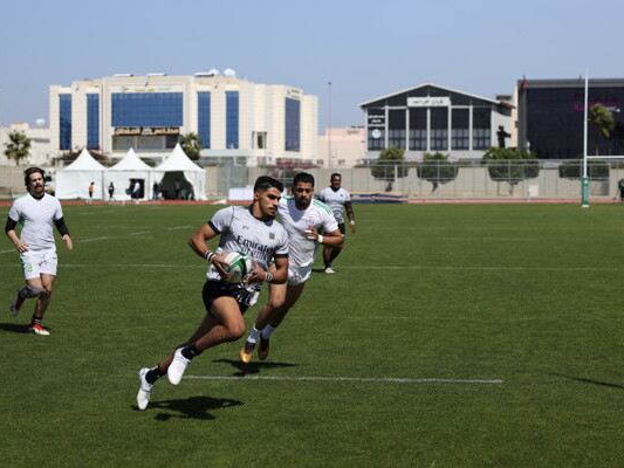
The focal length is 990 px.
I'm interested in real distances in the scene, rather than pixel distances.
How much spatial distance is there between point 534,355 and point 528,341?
942 millimetres

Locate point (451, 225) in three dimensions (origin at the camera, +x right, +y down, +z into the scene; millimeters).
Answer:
(5510, -347, 39298)

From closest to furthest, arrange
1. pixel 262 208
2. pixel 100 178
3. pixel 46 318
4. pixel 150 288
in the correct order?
pixel 262 208, pixel 46 318, pixel 150 288, pixel 100 178

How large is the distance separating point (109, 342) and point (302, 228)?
267 centimetres

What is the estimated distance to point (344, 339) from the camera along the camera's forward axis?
466 inches

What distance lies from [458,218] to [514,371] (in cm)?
3636

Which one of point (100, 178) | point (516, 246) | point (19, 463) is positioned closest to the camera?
point (19, 463)

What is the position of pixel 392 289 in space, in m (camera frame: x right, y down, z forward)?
(1.40, 0.96, 17.22)

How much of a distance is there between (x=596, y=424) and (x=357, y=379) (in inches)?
98.6

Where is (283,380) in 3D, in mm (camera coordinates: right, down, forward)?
(-265, 1383, 9351)

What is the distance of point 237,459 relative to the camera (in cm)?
666

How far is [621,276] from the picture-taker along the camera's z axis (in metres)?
19.3

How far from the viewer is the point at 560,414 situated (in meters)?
7.93

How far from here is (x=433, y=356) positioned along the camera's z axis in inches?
421

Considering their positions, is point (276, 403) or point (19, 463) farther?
point (276, 403)

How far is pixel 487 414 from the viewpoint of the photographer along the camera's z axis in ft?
26.0

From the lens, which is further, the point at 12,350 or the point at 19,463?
the point at 12,350

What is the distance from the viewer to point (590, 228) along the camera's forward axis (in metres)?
36.4

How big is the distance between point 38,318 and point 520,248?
56.1 ft

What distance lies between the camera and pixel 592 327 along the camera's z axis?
41.9 feet

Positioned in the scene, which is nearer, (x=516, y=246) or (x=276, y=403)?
(x=276, y=403)

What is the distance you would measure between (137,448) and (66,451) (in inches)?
19.1

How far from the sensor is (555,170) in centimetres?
7993
